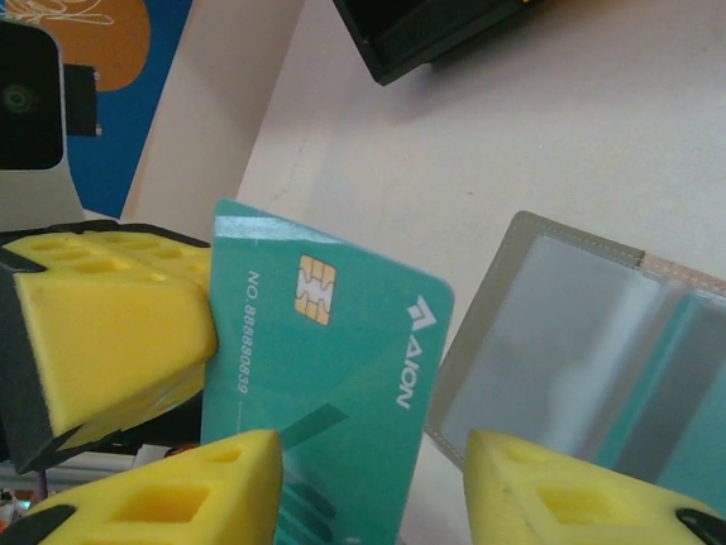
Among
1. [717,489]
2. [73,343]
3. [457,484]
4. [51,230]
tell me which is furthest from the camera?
[457,484]

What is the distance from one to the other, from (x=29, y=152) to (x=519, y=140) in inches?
7.78

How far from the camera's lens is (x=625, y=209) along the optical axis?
0.586 feet

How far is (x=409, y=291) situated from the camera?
2.85 inches

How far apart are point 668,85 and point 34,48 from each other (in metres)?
0.209

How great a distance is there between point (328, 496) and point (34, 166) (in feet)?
0.446

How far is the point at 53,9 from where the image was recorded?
0.613 metres

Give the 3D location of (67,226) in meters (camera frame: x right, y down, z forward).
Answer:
(-0.087, -0.013, 0.147)

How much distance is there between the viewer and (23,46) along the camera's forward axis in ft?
0.468

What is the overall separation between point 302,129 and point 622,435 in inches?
17.75

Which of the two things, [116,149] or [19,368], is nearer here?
[19,368]

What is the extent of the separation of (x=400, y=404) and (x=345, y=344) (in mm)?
13

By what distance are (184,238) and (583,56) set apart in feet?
0.610

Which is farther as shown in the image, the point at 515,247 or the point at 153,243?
the point at 515,247

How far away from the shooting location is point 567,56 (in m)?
0.226

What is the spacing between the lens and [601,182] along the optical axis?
191 mm

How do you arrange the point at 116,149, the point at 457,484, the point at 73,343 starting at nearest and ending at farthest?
the point at 73,343 < the point at 457,484 < the point at 116,149

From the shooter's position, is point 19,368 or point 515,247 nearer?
point 19,368

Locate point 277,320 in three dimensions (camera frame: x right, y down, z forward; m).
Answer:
(-0.016, 0.009, 0.091)

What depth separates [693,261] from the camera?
0.153 metres

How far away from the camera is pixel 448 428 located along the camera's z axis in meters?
0.213

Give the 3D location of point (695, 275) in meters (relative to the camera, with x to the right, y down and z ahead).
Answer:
(0.101, 0.001, 0.149)

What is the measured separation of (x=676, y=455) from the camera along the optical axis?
0.132 metres
